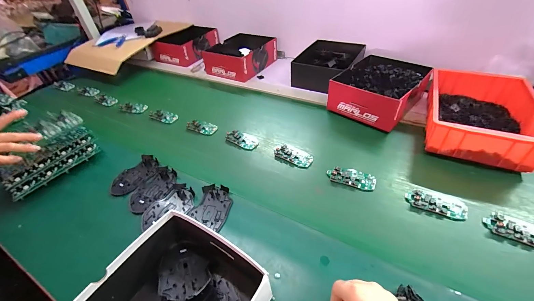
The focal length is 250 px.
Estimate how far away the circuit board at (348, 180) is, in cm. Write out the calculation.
Opposite edges: (326, 171), (375, 186)
Actual size ≈ 11.1 cm
Apparent size = √((375 − 326)² + (186 − 171)²) = 51 px
Distance from the camera = focal length × actual size ÷ apparent size = 250 × 11.1 ÷ 51 = 54.4 cm
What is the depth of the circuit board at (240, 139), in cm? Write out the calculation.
Opposite edges: (226, 133), (257, 146)
Actual size ≈ 9.0 cm
Apparent size = √((257 − 226)² + (146 − 133)²) = 34 px
Distance from the camera = focal length × actual size ÷ apparent size = 250 × 9.0 ÷ 34 = 66.2 cm
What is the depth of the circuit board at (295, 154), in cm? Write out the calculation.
Opposite edges: (274, 147), (311, 164)
Actual size ≈ 10.0 cm
Apparent size = √((311 − 274)² + (164 − 147)²) = 41 px
Distance from the camera = focal length × actual size ÷ apparent size = 250 × 10.0 ÷ 41 = 61.0 cm
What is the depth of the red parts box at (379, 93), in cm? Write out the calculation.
Opposite edges: (328, 81), (418, 101)
Actual size ≈ 26.3 cm
Apparent size = √((418 − 328)² + (101 − 81)²) = 92 px
Distance from the camera = focal length × actual size ÷ apparent size = 250 × 26.3 ÷ 92 = 71.5 cm
